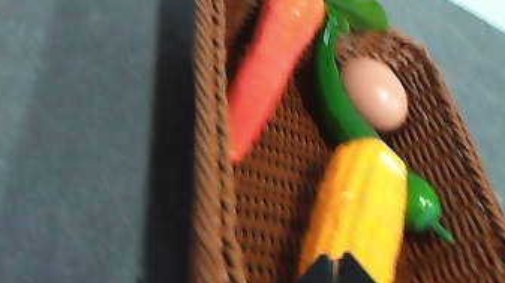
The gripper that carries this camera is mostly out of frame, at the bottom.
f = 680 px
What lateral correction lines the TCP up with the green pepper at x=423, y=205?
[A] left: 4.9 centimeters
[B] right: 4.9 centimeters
[B] right: 4.9 centimeters
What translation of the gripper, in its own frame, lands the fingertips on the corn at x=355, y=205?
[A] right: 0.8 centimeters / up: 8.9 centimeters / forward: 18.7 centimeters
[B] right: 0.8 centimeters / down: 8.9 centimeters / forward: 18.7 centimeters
[B] right: 0.8 centimeters / down: 8.9 centimeters / forward: 18.7 centimeters
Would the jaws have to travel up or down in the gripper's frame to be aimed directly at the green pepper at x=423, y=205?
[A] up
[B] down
[B] down
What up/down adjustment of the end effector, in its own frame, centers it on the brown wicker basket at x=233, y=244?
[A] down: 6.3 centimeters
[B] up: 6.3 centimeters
[A] down: 6.3 centimeters
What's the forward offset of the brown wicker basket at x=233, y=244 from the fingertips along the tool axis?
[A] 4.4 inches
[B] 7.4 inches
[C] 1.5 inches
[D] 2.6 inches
[A] 4.4 inches
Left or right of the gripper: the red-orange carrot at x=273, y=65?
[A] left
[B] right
[A] left
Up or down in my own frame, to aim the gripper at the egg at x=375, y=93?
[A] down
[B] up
[A] down
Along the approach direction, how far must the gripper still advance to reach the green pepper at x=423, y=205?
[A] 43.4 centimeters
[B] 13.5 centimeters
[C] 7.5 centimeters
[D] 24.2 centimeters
[D] 24.2 centimeters
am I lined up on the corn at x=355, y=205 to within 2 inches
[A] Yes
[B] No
[B] No
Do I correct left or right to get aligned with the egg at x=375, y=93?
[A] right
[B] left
[A] right
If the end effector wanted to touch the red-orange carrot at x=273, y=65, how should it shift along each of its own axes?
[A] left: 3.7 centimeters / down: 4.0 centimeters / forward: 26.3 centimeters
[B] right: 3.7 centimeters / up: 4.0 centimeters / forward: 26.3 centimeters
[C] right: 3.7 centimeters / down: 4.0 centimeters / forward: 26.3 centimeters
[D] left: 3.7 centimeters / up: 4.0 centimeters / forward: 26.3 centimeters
[A] left: 3.7 centimeters / down: 4.0 centimeters / forward: 26.3 centimeters
